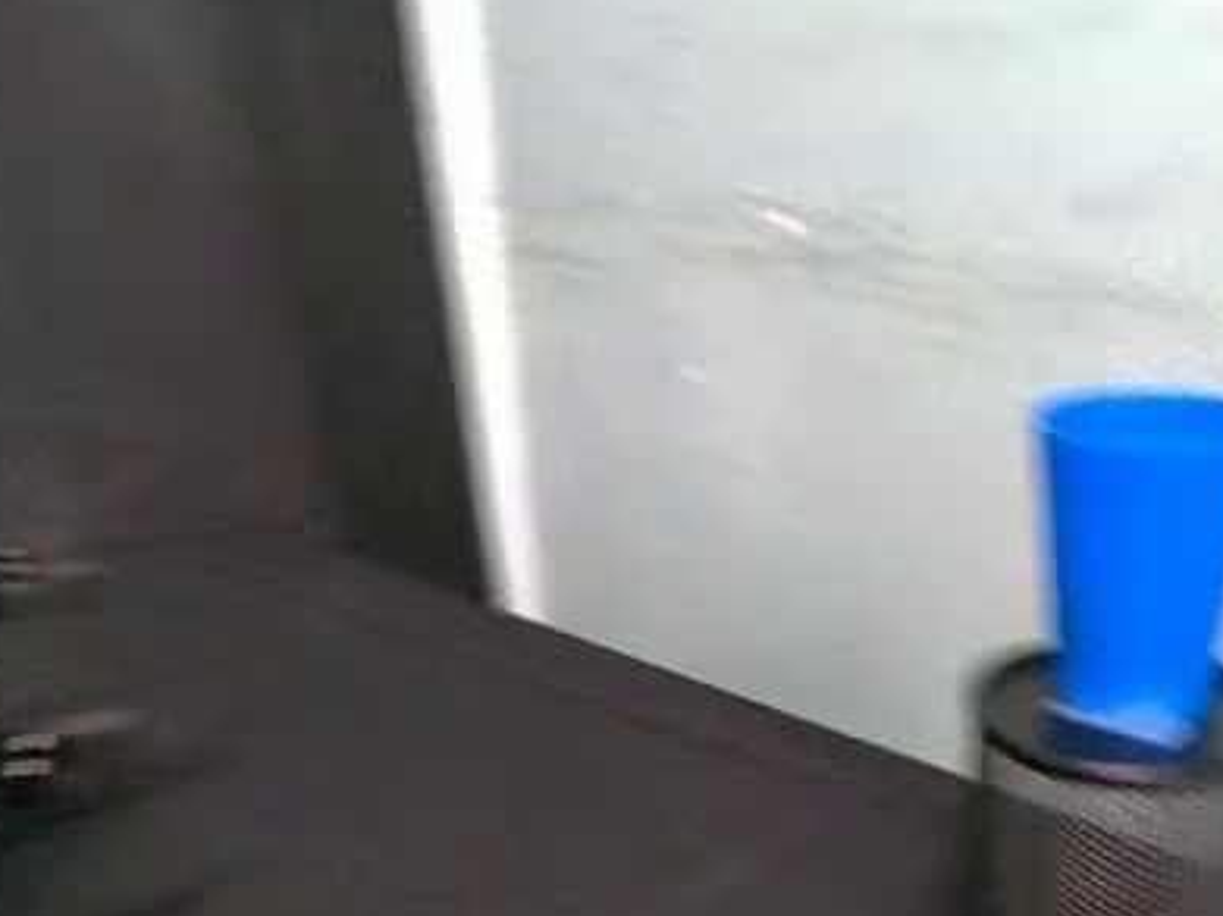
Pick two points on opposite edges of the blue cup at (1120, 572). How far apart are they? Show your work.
Actual span ≈ 9.7 cm
Edges: (1083, 719), (1165, 394)
Apparent span = sqrt((1165 - 1083)^2 + (719 - 394)^2) = 335 px
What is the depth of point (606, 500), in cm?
104.2
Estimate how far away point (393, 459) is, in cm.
99.7
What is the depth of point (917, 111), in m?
0.72
